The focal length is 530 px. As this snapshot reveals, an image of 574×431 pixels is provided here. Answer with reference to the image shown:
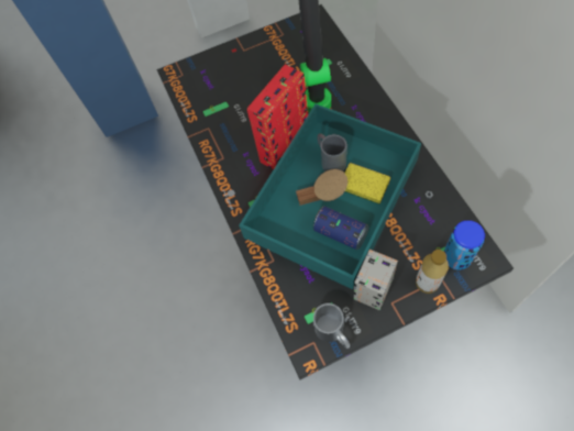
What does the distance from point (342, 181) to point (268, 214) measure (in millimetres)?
205

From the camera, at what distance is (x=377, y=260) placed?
113.6cm

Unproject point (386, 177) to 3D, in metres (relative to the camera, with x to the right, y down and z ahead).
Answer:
(0.254, -0.097, 1.328)

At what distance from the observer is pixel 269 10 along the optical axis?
8.673 feet

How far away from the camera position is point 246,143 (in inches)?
56.98

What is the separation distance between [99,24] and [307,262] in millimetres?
1257

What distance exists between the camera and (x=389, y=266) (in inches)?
44.39

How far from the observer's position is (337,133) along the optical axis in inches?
56.38

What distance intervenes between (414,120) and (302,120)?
69.9 cm

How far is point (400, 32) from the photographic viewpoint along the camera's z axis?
1.717 metres

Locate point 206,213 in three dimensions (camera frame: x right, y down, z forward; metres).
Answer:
(-0.329, -0.007, 2.158)

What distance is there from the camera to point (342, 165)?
1.348 m

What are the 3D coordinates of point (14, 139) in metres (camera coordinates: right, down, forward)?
(-1.236, -0.348, 2.417)

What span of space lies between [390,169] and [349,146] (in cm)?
13.1

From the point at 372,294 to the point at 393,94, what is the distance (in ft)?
3.580

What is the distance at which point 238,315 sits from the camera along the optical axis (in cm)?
195.8

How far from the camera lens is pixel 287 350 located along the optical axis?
1.189 meters
